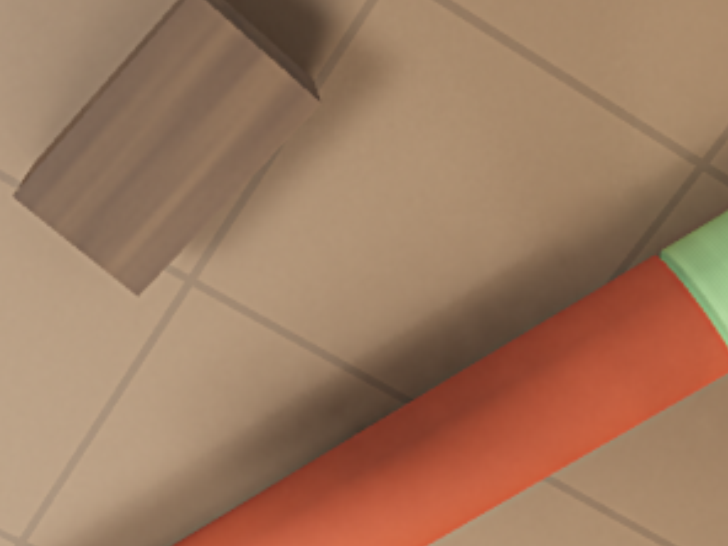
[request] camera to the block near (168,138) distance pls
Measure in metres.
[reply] Approx. 0.106 m.
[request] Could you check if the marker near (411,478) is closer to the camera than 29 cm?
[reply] Yes.
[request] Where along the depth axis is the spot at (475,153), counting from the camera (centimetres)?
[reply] Approx. 12.4 cm.
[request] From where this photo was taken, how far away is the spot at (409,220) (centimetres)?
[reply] Approx. 12.6 cm.
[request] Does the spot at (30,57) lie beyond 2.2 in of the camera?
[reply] Yes.
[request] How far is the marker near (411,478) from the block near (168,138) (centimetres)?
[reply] Approx. 5.0 cm.
